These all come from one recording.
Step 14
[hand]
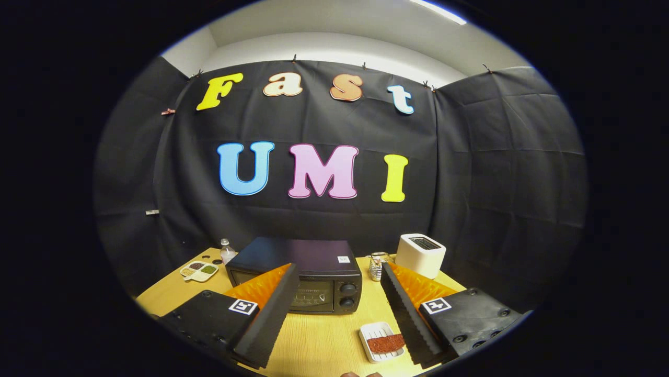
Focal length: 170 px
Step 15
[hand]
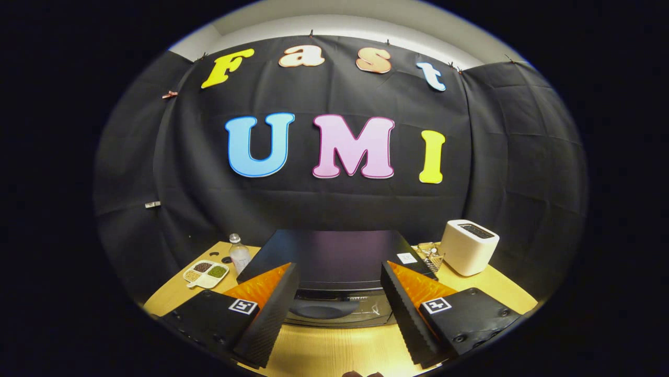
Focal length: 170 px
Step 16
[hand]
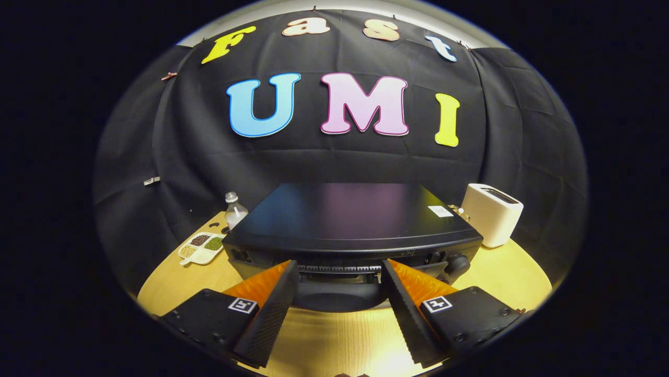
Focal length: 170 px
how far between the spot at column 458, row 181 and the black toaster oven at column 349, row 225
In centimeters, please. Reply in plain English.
The actual distance between the spot at column 458, row 181 and the black toaster oven at column 349, row 225 is close to 86.6cm.

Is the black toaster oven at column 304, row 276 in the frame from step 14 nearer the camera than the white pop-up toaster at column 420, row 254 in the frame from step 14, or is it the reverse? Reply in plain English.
Between the black toaster oven at column 304, row 276 in the frame from step 14 and the white pop-up toaster at column 420, row 254 in the frame from step 14, the one that comes first in depth is the black toaster oven.

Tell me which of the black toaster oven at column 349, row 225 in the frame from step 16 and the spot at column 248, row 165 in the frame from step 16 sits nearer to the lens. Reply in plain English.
Between the spot at column 248, row 165 in the frame from step 16 and the black toaster oven at column 349, row 225 in the frame from step 16, the nearer to the camera turns out to be the black toaster oven at column 349, row 225 in the frame from step 16.

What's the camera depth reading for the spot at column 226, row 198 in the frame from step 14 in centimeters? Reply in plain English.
The distance between the camera and the spot at column 226, row 198 in the frame from step 14 comes out to 79.8cm.

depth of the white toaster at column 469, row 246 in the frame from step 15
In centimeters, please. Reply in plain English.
The depth of the white toaster at column 469, row 246 in the frame from step 15 is 40.3cm.

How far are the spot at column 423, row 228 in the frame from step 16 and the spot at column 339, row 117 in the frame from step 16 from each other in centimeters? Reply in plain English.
Between the spot at column 423, row 228 in the frame from step 16 and the spot at column 339, row 117 in the frame from step 16, the distance is 59.4cm.

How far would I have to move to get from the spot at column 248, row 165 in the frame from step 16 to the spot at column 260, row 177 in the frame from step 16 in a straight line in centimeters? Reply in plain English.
The estimated distance from the spot at column 260, row 177 in the frame from step 16 to the spot at column 248, row 165 in the frame from step 16 is 8.2cm.

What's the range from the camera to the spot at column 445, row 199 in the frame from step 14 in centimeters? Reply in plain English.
From where the picture was taken, the spot at column 445, row 199 in the frame from step 14 is about 102.8cm away.

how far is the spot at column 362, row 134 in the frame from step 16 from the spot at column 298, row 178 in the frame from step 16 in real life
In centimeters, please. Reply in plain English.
In the real scene, the spot at column 298, row 178 in the frame from step 16 and the spot at column 362, row 134 in the frame from step 16 are separated by 33.8cm, point to point.

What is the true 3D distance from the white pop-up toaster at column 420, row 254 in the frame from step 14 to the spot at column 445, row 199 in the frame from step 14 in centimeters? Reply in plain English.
A string stretched from the white pop-up toaster at column 420, row 254 in the frame from step 14 to the spot at column 445, row 199 in the frame from step 14 would measure 70.9cm.

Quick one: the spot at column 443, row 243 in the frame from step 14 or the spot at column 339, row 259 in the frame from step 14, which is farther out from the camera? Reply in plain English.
Of the spot at column 339, row 259 in the frame from step 14 and the spot at column 443, row 243 in the frame from step 14, the one farther from the camera is the spot at column 443, row 243 in the frame from step 14.

